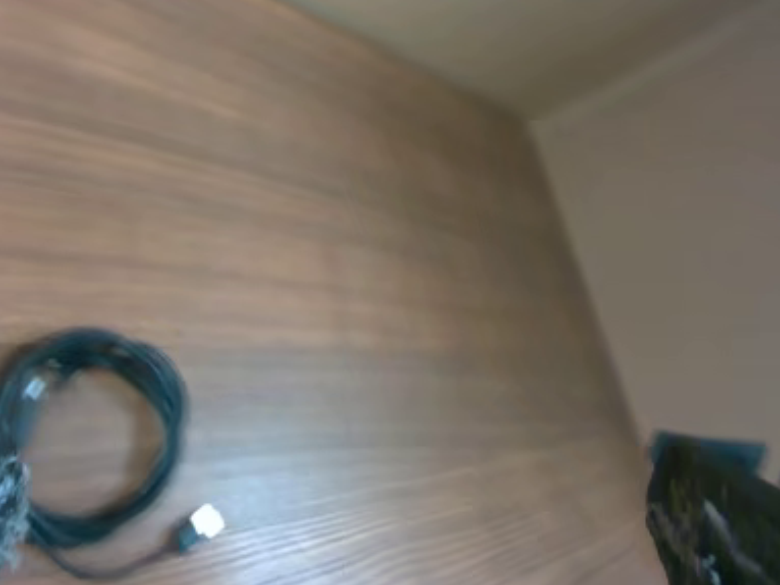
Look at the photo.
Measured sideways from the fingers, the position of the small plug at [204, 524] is 8.6 cm to the left.
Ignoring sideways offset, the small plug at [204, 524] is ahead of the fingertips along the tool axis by 21.5 cm.
